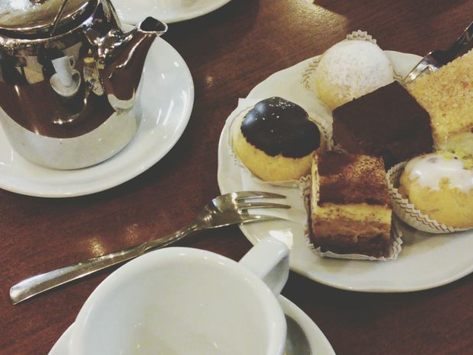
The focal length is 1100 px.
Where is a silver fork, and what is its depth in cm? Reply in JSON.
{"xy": [204, 220], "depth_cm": 57.4}
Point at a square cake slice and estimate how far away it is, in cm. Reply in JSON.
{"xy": [469, 107], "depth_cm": 58.5}
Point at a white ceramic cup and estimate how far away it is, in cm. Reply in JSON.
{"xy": [184, 351], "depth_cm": 49.8}
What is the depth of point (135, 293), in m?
0.46
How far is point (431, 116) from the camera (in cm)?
58.9
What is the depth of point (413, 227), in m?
0.57
